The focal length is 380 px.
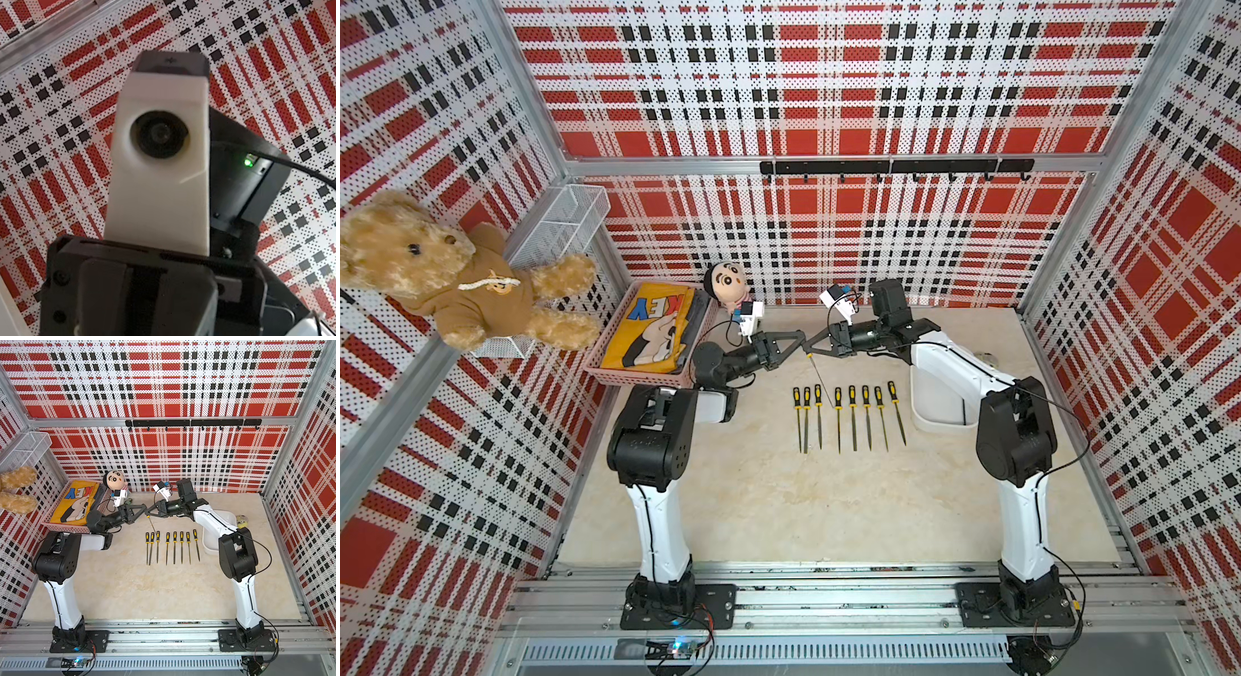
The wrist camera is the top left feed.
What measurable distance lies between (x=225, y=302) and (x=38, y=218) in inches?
26.14

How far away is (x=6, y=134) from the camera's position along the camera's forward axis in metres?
0.76

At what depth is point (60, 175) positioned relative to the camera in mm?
775

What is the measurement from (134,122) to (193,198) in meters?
0.04

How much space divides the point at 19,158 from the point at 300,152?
23.26 inches

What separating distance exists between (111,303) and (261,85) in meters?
0.77

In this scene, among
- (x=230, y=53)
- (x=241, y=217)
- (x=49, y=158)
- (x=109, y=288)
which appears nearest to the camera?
(x=109, y=288)

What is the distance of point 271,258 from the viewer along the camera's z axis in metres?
0.85

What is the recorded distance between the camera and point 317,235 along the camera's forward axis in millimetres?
861

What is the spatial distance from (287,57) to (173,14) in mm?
253

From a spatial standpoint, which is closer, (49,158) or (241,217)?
(241,217)

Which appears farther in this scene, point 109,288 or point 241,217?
point 241,217

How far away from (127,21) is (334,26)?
0.43 metres

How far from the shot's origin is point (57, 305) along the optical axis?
170 millimetres

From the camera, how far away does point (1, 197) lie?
0.75 m

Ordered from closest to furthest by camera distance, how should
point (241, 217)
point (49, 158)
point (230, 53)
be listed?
point (241, 217) < point (49, 158) < point (230, 53)

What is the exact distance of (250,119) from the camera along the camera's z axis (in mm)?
846

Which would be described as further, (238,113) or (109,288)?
(238,113)

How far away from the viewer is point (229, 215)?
0.790 feet

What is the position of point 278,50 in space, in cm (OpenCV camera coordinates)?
(22.2, -22.6, 85.8)

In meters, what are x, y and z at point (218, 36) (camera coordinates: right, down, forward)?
(0.099, -0.254, 0.840)

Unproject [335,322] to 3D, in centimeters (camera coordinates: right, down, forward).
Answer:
(35.0, 31.4, 85.9)

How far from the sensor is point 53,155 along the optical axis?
2.539 feet
